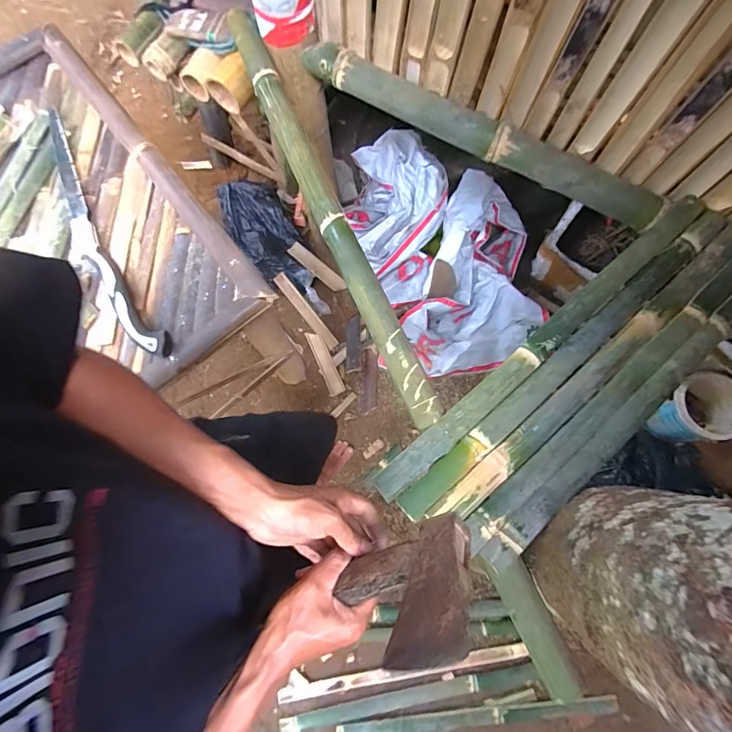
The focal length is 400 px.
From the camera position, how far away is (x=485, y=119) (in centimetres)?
75.9

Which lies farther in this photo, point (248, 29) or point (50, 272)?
point (248, 29)

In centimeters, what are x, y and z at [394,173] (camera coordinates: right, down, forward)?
(9.0, -60.9, 127.7)

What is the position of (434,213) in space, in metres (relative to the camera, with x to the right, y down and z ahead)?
(0.214, -0.474, 1.256)

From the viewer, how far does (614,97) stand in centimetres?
64.7

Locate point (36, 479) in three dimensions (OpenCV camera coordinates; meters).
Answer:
(-0.174, 0.060, 0.213)

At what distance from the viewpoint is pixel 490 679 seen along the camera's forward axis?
1.103 meters

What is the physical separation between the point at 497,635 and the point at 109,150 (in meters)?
1.530

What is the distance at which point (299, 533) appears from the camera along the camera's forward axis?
37.7cm

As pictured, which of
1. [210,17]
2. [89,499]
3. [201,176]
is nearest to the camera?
[89,499]

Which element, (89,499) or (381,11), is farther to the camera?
(381,11)

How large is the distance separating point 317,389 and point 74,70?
0.993 m

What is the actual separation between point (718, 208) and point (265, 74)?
33.27 inches

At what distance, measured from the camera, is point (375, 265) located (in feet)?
4.177

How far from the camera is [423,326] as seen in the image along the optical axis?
1.273 metres

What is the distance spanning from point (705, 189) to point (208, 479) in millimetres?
885

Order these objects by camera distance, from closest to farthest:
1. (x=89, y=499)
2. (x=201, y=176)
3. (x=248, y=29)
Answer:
1. (x=89, y=499)
2. (x=248, y=29)
3. (x=201, y=176)

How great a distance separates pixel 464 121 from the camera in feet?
2.471

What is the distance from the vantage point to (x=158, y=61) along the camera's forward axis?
3.461 feet

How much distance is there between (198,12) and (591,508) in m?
1.381

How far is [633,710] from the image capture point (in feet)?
3.496

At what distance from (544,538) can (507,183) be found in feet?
4.103

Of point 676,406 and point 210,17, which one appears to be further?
point 676,406
